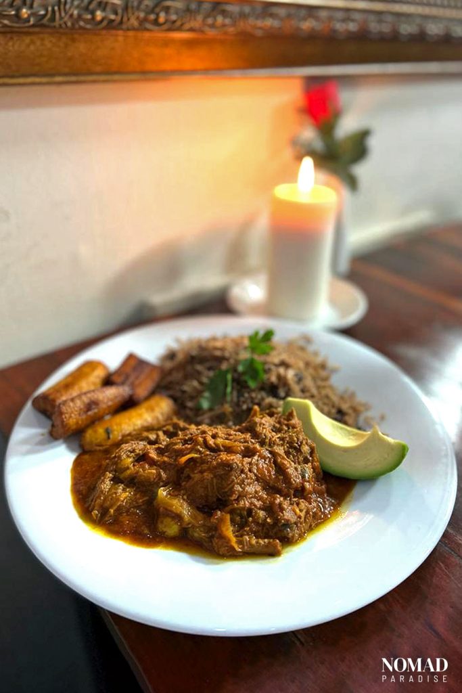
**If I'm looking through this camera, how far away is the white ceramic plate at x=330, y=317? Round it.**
About 72 centimeters from the camera.

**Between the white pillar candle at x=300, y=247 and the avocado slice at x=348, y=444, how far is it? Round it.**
approx 21 centimeters

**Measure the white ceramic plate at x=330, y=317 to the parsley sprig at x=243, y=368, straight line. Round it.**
Straight line: 16 centimeters.

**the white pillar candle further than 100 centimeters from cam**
No

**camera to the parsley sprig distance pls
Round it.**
Around 58 centimeters.

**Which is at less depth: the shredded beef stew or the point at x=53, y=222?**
The shredded beef stew is the nearer one.

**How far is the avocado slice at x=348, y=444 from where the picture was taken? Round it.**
That's 53 centimeters.

